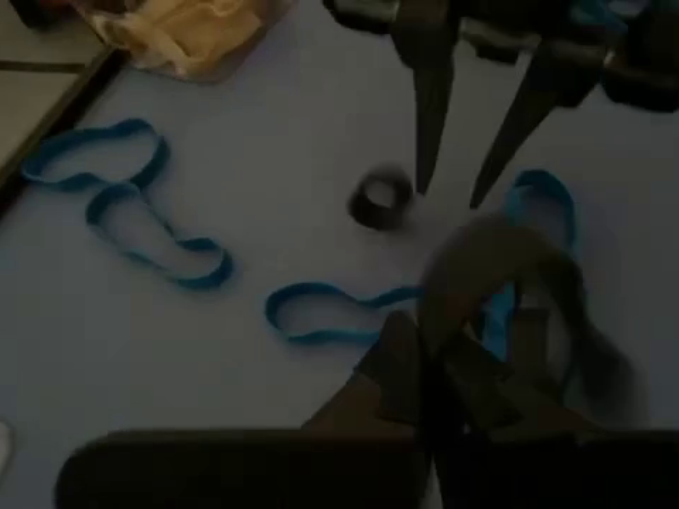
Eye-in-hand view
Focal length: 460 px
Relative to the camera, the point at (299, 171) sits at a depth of 36.7 centimeters.
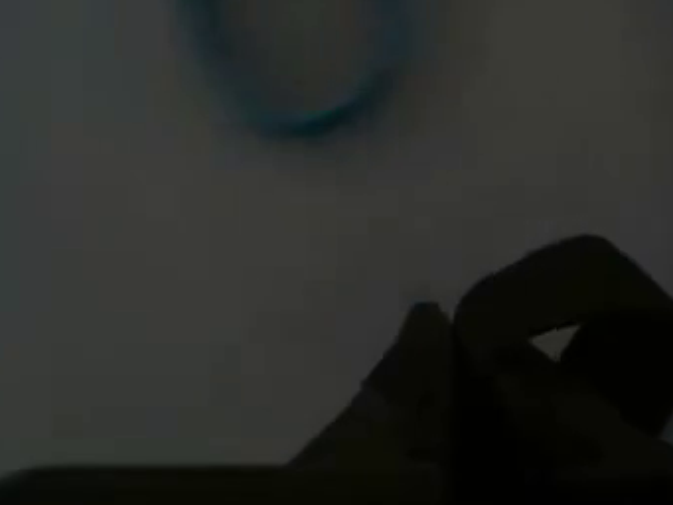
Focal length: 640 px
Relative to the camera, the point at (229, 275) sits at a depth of 13.5 centimeters.
